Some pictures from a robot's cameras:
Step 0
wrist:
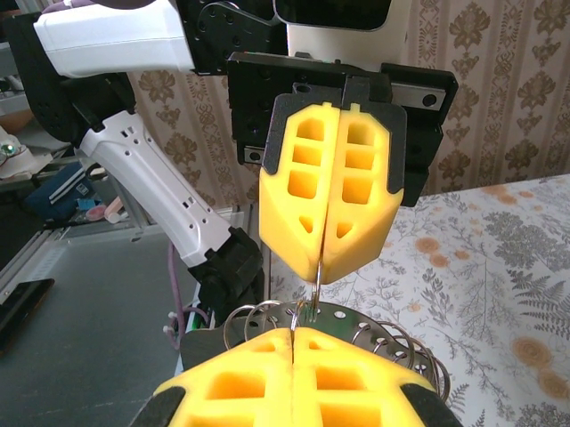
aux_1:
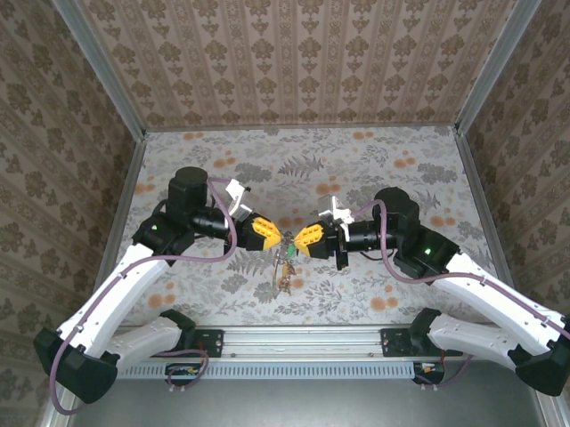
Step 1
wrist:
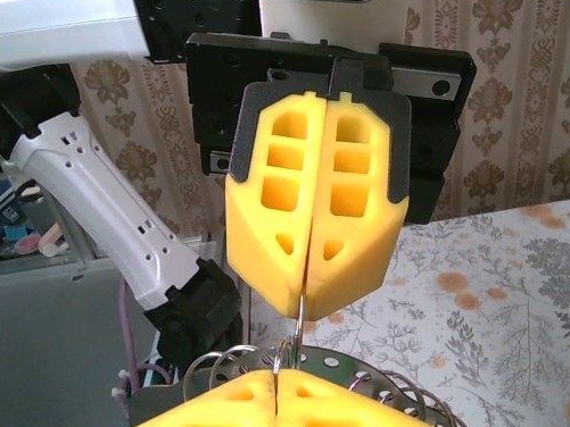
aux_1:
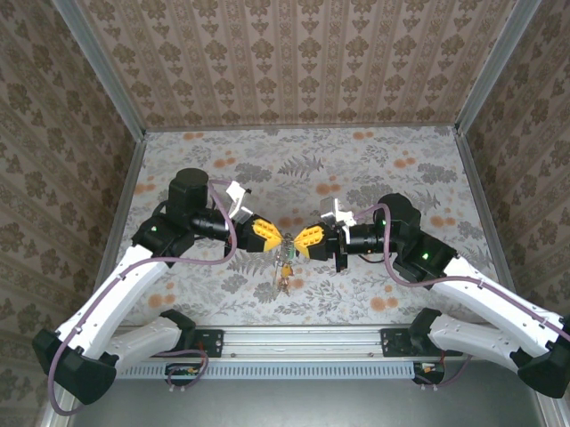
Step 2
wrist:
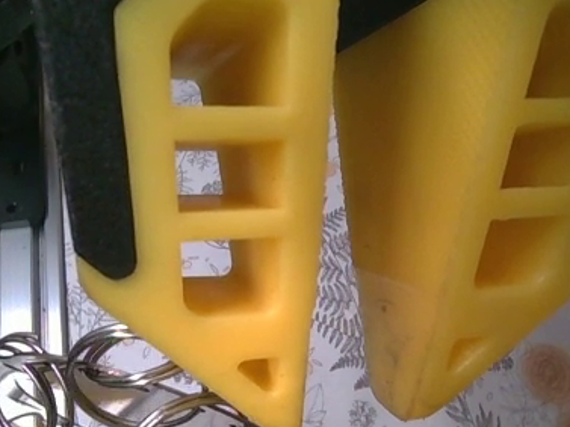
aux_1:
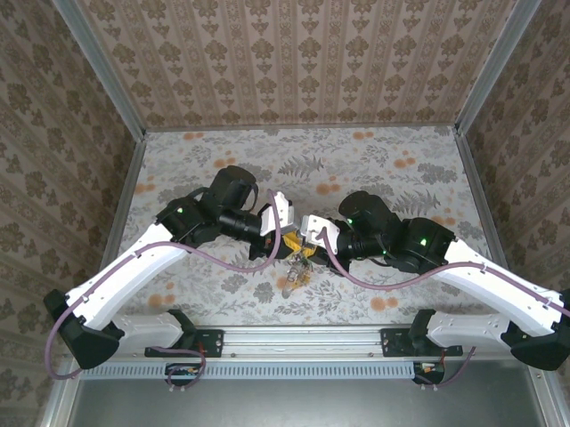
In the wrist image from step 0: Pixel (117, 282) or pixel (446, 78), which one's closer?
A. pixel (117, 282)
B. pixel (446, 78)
B. pixel (446, 78)
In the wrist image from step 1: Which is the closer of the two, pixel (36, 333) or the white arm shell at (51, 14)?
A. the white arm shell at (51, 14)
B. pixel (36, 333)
A. the white arm shell at (51, 14)
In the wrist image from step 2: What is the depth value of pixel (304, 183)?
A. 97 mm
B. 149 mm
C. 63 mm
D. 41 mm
C. 63 mm
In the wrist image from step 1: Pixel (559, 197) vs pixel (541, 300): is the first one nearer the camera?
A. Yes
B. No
B. No
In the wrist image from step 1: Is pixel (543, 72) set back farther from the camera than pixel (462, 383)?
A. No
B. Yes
B. Yes
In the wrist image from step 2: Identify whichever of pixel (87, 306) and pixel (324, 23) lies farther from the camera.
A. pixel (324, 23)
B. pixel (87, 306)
B. pixel (87, 306)
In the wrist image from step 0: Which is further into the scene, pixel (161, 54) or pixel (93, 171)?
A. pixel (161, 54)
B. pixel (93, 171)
B. pixel (93, 171)
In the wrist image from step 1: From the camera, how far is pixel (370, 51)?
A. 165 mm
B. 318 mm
A. 165 mm
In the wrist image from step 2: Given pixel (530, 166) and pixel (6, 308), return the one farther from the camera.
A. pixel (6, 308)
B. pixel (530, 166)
A. pixel (6, 308)
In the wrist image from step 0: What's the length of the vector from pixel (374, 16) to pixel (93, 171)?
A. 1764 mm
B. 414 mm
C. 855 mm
C. 855 mm
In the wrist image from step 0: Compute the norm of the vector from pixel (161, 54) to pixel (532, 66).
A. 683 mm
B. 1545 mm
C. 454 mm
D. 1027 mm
A. 683 mm
